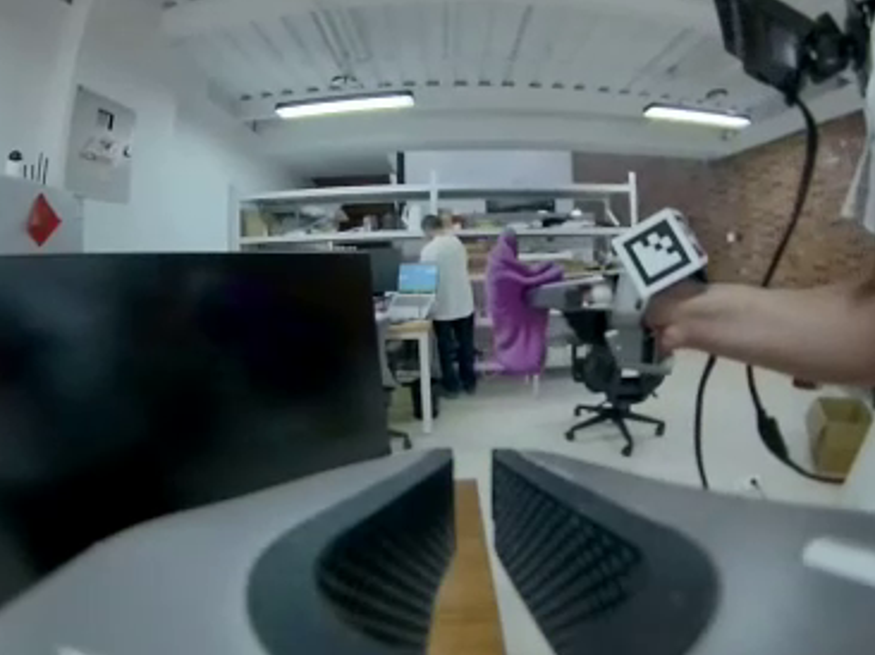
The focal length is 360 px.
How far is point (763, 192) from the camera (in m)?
2.990
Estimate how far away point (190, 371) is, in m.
0.284
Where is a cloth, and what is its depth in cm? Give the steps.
Position in the image: (517, 323)
Edges: (503, 371), (526, 263)
Size in the image = √((526 − 503)² + (371 − 263)²) = 110 px
Real size ≈ 13.2 cm
Depth = focal length × real size ÷ size in the image = 360 × 13.2 ÷ 110 = 43.2 cm
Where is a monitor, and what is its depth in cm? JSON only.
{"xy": [161, 371], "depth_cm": 25.9}
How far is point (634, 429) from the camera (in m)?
1.959
